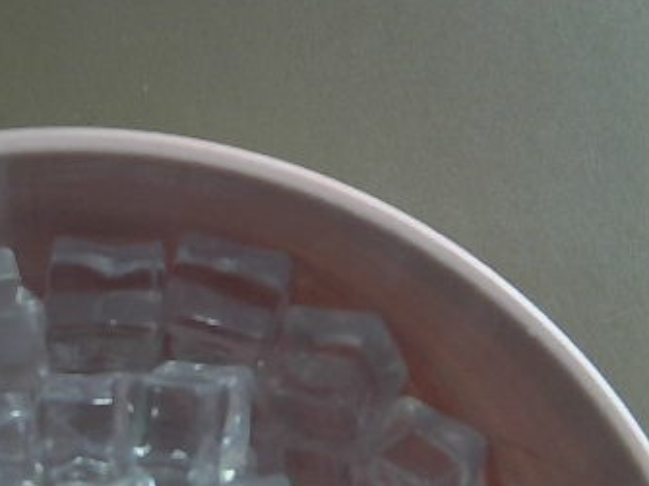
the ice cube at (225,293) camera depth: 17.7 cm
the ice cube at (225,293) est. width: 2.3 cm
